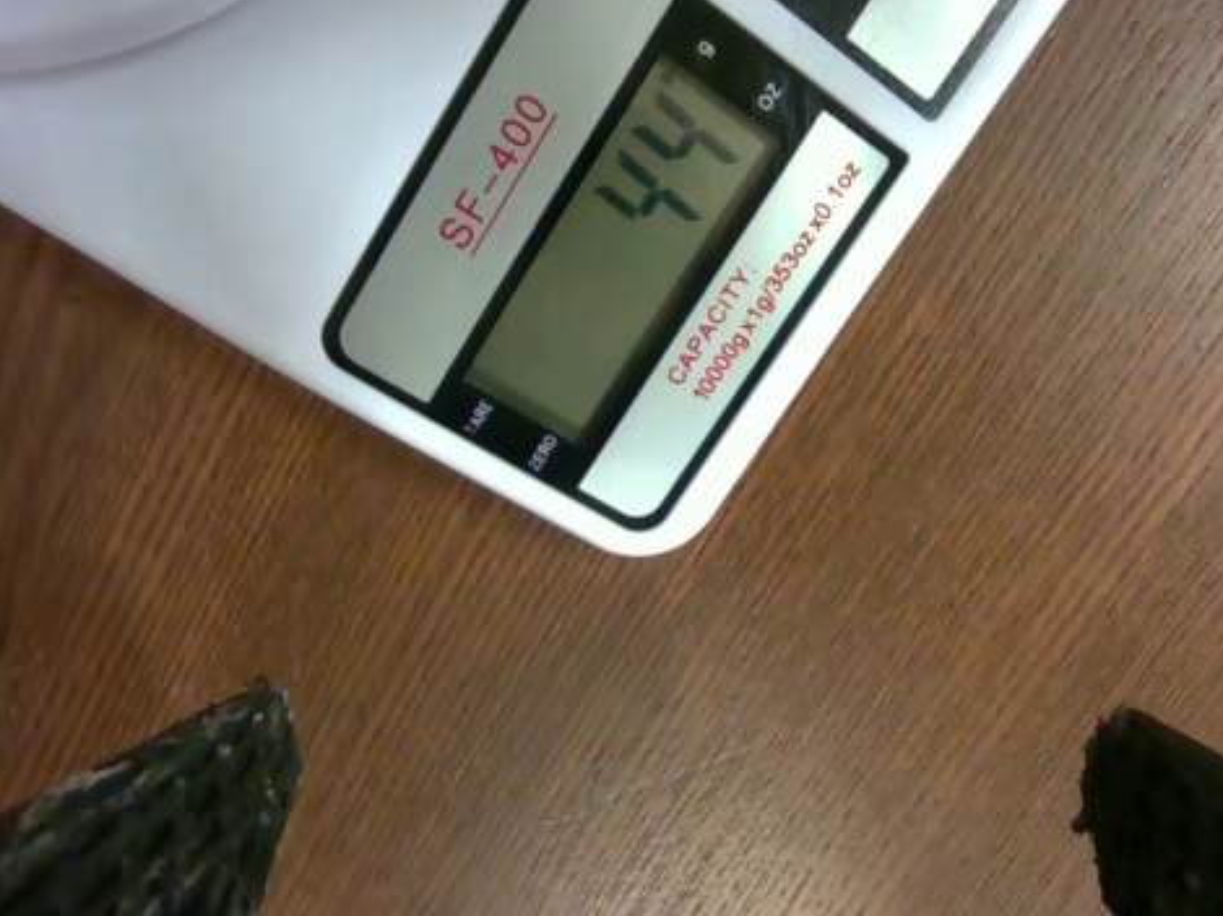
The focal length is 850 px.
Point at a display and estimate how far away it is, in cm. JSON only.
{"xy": [667, 188], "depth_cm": 11.7}
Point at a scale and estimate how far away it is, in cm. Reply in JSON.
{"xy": [529, 201], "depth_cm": 11.5}
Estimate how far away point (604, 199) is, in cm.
11.6
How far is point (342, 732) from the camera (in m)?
0.154
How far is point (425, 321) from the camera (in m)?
0.117
